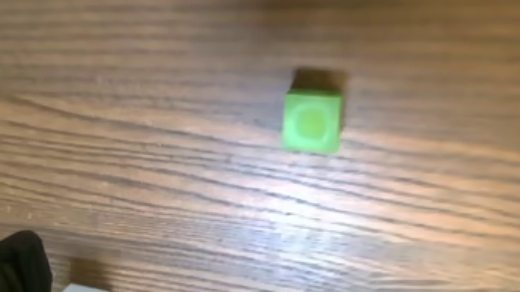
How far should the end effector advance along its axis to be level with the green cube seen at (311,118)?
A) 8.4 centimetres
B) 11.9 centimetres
B

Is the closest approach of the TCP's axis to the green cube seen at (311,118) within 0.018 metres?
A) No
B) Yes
A

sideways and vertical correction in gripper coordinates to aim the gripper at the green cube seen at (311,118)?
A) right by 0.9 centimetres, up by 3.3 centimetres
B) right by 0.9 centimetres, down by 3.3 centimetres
B

